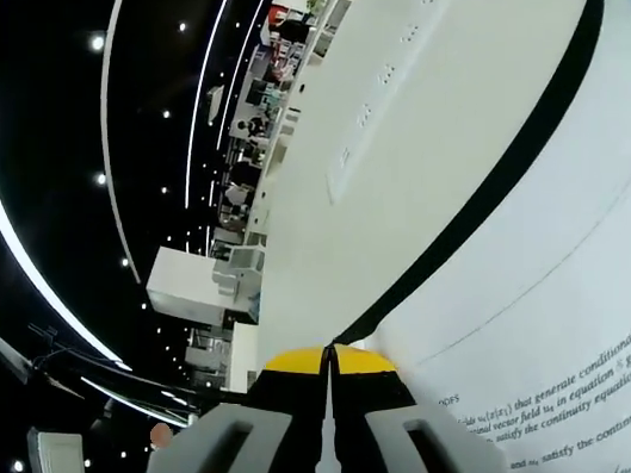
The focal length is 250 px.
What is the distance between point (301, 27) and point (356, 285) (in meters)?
4.459

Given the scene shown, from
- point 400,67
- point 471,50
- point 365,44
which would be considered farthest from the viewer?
point 365,44

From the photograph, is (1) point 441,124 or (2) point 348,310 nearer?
(1) point 441,124

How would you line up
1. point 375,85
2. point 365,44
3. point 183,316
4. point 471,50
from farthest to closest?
point 183,316
point 365,44
point 375,85
point 471,50

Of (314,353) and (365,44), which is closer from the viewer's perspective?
(314,353)

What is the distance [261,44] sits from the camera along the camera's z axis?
3683 millimetres

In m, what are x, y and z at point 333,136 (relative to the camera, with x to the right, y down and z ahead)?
(0.022, -0.127, 0.301)

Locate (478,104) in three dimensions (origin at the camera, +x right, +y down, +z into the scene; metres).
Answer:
(0.071, -0.058, 0.082)

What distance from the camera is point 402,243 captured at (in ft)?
0.407

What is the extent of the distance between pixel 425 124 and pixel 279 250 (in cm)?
40.7

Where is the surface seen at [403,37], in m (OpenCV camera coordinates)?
(0.075, -0.175, 0.159)

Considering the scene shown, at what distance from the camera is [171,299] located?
3817 mm

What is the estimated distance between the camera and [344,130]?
265mm

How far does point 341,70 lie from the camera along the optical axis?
352mm

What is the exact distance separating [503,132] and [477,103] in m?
0.025

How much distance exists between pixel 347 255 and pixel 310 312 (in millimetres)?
84

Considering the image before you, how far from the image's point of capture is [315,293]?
0.238 m

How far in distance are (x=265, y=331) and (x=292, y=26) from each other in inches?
173.03

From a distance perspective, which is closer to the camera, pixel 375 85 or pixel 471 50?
pixel 471 50

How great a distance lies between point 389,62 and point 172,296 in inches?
178.32

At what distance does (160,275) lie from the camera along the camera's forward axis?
12.895 feet

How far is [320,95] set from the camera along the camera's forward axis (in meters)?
0.488

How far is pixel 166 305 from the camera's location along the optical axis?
3973 mm
